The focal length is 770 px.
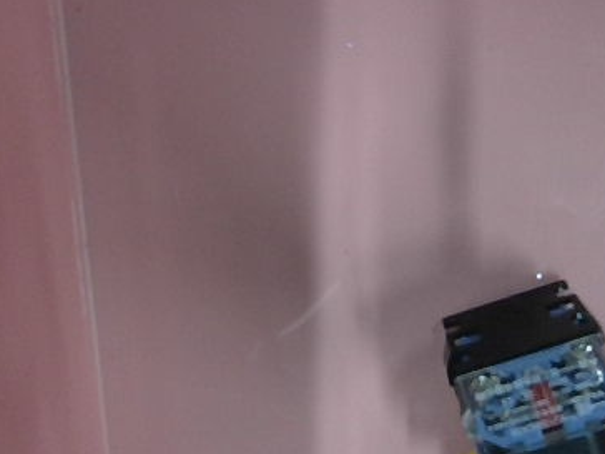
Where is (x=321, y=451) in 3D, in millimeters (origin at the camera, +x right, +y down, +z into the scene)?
(5, 61, 208)

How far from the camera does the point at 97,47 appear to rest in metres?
0.175

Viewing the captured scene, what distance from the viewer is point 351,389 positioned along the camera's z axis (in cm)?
20.2

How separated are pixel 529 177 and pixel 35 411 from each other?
0.124m

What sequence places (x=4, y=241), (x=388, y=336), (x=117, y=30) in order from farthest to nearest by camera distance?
(x=388, y=336) > (x=117, y=30) > (x=4, y=241)

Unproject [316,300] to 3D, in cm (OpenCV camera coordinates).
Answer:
(0.4, 1.8, 19.4)

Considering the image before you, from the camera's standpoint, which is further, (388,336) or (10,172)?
(388,336)

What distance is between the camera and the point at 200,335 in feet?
0.647

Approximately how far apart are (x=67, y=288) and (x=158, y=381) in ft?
0.119

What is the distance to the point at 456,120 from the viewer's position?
0.179 m

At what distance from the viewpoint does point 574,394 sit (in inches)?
6.58

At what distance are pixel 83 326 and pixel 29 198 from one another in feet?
0.146

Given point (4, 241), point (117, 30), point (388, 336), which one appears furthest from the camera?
point (388, 336)

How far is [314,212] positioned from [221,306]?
0.034 m

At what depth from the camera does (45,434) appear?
0.567 ft

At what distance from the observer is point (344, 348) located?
19.8cm

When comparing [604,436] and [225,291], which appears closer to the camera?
[604,436]

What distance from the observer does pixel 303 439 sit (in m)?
0.207

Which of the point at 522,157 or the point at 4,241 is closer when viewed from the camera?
the point at 4,241

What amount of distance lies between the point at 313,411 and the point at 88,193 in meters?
0.081

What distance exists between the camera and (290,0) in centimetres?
17.1

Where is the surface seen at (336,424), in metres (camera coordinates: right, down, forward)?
(0.009, 0.053, 0.205)
